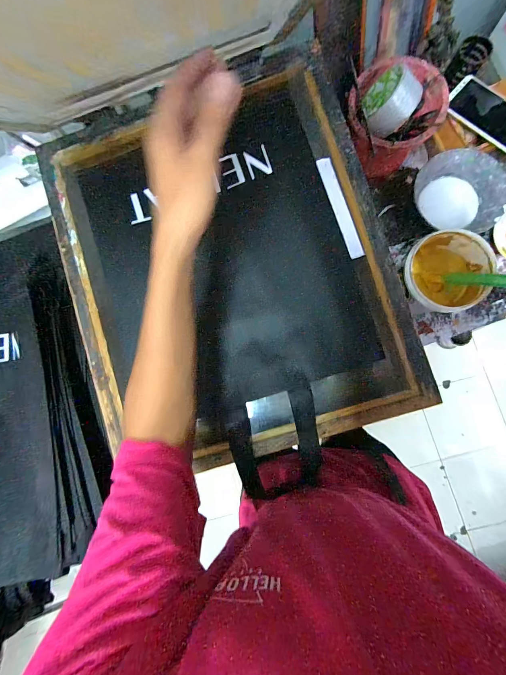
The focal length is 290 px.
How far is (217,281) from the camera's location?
0.446 metres

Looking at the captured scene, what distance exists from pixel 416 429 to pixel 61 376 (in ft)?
4.487

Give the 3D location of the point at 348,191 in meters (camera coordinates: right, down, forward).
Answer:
(0.147, -0.225, 0.442)

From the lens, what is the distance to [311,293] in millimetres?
446

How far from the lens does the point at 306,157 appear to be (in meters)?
0.448

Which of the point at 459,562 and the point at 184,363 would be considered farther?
the point at 459,562

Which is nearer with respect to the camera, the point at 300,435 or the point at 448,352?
the point at 300,435

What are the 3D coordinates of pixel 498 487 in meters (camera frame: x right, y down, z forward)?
(1.046, 0.640, 1.233)

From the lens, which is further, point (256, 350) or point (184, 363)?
point (256, 350)

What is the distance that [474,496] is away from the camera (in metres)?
1.233

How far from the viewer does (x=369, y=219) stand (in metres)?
0.437

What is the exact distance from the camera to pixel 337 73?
446 millimetres

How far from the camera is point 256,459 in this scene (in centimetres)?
43.6

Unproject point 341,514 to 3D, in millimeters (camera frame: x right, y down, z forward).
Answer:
(126, 253, 414)

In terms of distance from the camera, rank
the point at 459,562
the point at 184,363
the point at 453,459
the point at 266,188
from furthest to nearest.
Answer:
the point at 453,459 → the point at 266,188 → the point at 459,562 → the point at 184,363

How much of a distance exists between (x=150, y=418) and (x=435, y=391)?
1.281 ft

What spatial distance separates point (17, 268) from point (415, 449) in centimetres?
155.7

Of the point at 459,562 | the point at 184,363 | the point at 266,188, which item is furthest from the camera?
the point at 266,188

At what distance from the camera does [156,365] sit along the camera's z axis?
29.6cm

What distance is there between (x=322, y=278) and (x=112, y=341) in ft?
1.172

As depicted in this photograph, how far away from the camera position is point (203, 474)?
65.3 centimetres

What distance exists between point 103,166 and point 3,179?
1.258 ft

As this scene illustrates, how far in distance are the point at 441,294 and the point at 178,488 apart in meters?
0.500
